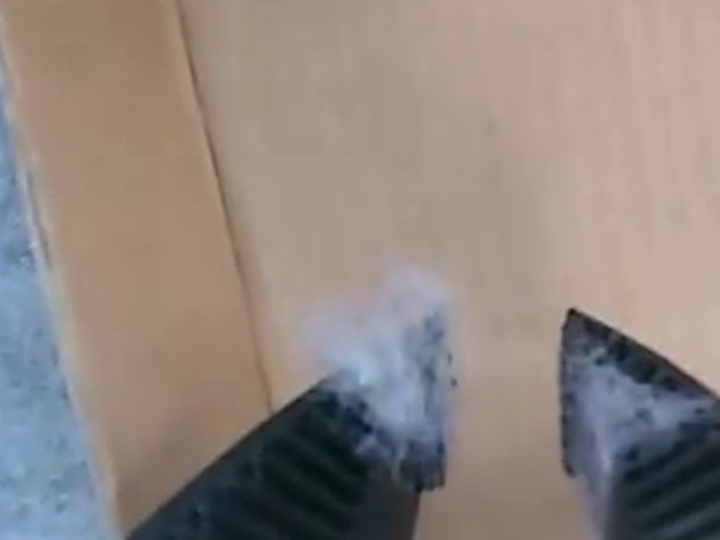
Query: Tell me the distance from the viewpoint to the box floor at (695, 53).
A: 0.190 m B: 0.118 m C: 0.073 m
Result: B
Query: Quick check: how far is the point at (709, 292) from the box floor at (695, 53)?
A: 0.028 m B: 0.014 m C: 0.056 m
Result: A
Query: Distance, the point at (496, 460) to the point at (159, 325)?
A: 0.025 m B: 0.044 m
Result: B
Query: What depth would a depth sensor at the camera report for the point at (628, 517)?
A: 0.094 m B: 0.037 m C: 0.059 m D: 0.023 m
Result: A
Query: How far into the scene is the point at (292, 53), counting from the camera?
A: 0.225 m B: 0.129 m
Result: B
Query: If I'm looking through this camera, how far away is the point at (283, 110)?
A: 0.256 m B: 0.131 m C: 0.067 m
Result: B
